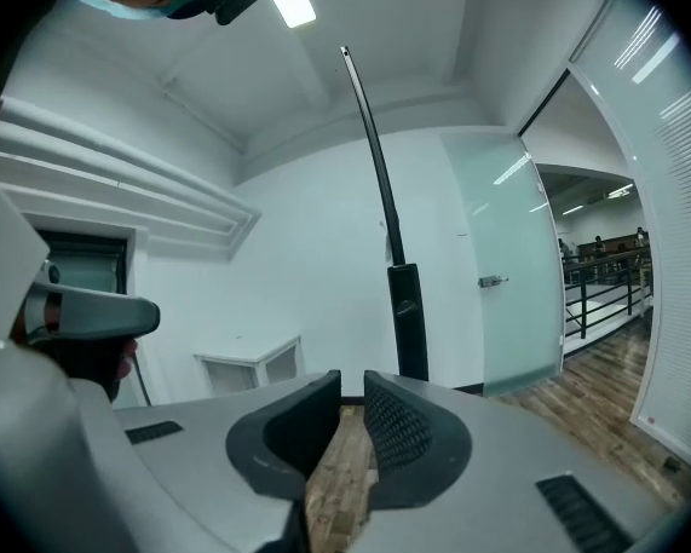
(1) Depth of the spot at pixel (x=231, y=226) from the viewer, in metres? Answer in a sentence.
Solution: From where the picture was taken, the spot at pixel (x=231, y=226) is about 1.921 metres away.
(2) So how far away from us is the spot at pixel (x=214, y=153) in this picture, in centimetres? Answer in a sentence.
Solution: Looking through the camera, the spot at pixel (x=214, y=153) is about 165.1 centimetres away.
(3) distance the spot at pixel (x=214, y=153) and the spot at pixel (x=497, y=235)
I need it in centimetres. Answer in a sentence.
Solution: The real-world distance between the spot at pixel (x=214, y=153) and the spot at pixel (x=497, y=235) is approximately 304.7 centimetres.
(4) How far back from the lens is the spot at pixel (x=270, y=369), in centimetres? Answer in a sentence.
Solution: The z-distance from the camera to the spot at pixel (x=270, y=369) is 176.0 centimetres.
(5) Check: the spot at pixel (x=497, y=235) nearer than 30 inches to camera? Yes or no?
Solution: no
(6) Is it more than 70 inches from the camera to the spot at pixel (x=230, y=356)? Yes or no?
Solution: no
